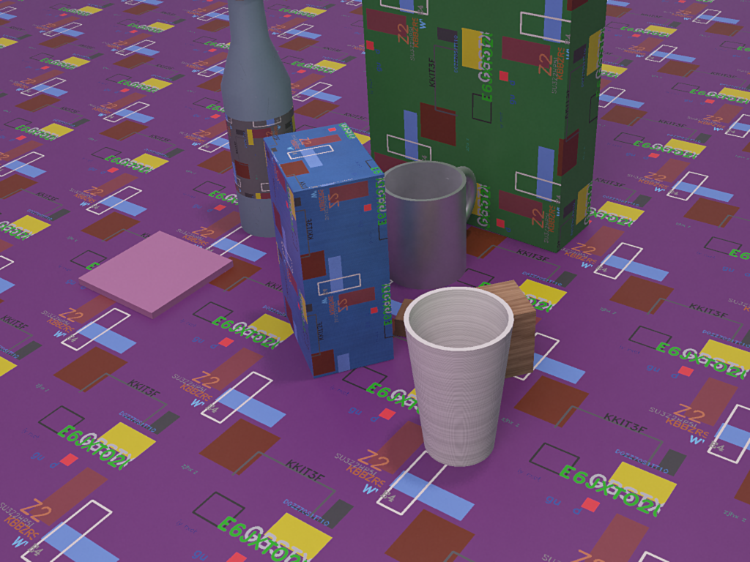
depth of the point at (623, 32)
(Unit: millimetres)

1280

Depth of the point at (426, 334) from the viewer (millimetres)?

631

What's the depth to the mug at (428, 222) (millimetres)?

773

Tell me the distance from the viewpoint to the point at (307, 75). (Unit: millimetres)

1212

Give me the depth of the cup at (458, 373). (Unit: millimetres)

583

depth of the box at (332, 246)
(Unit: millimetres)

663

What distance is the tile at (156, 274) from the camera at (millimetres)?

838

